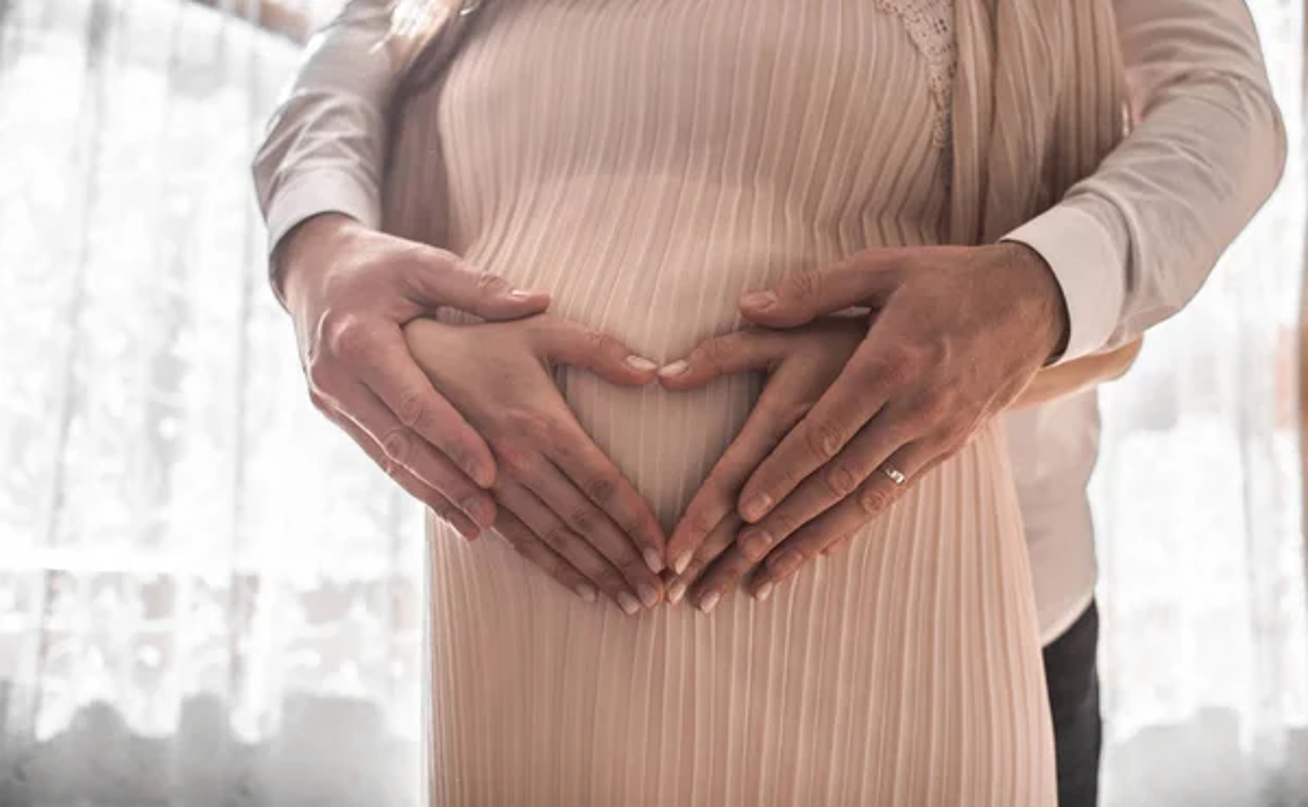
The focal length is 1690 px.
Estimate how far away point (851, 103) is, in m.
0.855
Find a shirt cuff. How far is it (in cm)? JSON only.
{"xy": [1082, 271], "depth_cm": 79.2}
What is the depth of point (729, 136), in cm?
86.1
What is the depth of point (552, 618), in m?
0.812
